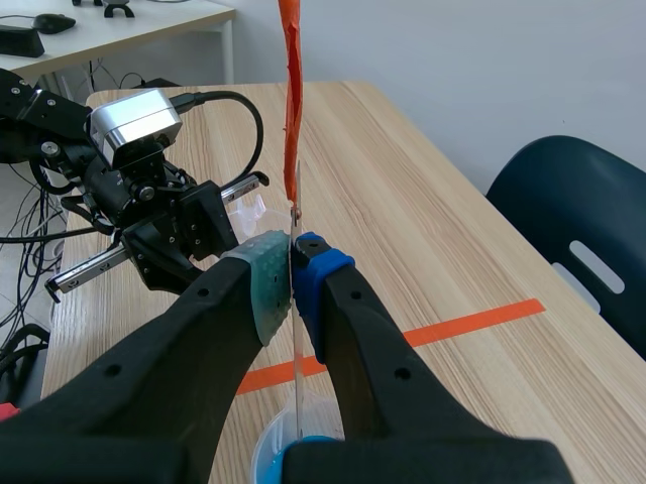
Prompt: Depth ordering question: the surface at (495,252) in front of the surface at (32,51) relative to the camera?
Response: Yes.

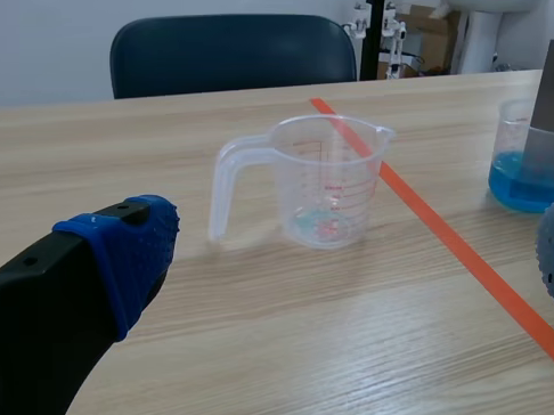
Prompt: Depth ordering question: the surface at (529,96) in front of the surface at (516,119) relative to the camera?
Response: No.

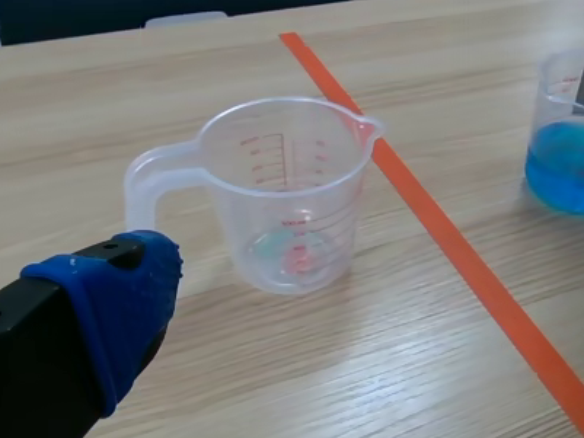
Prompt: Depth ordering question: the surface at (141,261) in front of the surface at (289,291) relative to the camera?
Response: Yes.

